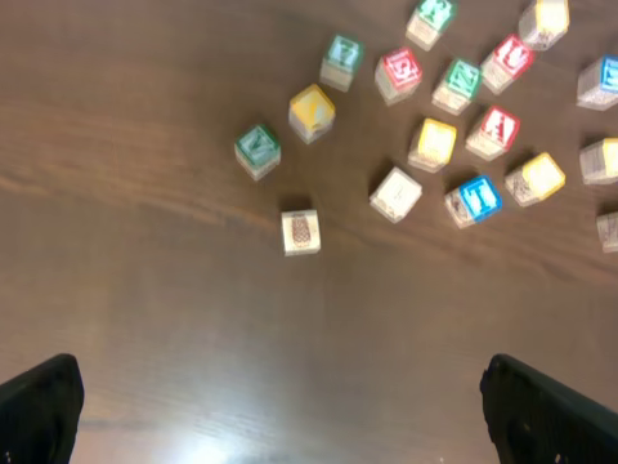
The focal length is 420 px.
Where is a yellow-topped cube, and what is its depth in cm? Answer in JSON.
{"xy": [431, 152], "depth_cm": 37.0}
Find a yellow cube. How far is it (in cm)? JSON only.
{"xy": [534, 181], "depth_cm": 36.9}
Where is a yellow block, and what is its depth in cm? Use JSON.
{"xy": [310, 105], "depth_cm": 37.1}
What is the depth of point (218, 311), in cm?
37.0
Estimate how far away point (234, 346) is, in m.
0.366
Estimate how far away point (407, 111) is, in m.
0.406
